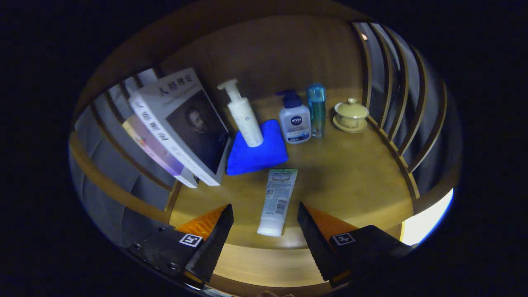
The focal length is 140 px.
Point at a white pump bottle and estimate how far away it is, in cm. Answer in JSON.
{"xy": [242, 114], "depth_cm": 24.8}
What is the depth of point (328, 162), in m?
0.247
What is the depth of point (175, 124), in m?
0.172
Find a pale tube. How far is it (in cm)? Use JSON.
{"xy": [277, 201], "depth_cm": 19.6}
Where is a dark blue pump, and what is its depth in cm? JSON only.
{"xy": [294, 120], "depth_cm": 24.7}
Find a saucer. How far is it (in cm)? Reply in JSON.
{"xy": [351, 130], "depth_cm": 26.4}
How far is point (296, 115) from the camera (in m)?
0.238
